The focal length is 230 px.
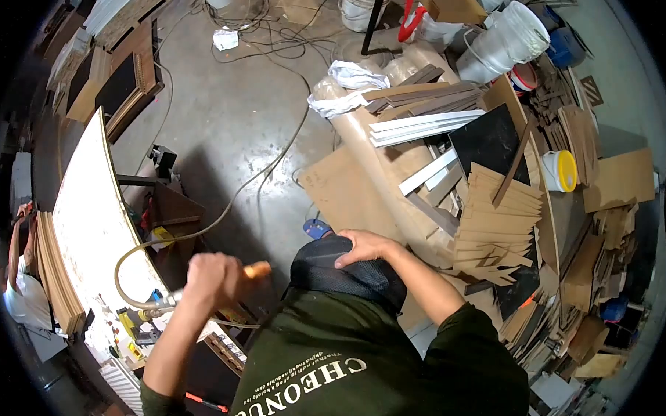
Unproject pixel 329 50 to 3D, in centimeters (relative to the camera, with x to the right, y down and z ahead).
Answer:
(-3.1, -101.3, 119.7)

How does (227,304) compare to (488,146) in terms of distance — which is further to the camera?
(488,146)

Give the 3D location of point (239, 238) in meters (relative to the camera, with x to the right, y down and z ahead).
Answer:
(-0.543, 0.177, 1.234)

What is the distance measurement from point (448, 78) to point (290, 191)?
1.11 meters

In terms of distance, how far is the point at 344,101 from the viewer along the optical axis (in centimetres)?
93.3

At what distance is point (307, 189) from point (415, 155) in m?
0.58

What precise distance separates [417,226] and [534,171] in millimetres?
724

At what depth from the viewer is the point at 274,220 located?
1.27 meters

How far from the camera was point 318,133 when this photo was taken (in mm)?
1237

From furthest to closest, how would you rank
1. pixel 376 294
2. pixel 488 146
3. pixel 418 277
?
1. pixel 488 146
2. pixel 376 294
3. pixel 418 277

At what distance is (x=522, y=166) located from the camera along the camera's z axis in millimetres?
766

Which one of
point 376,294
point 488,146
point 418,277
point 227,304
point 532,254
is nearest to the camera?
point 227,304

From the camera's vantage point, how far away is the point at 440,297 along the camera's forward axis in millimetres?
323

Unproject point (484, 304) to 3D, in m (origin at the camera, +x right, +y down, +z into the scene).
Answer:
(0.842, 0.544, 0.974)

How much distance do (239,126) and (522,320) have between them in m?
2.66

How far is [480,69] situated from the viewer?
39.23 inches

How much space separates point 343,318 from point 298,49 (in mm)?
1494

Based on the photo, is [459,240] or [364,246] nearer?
[364,246]

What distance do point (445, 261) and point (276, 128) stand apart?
3.767 ft

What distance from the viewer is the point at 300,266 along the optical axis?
448 mm

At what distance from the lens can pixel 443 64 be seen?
1.00m

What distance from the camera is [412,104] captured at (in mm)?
855
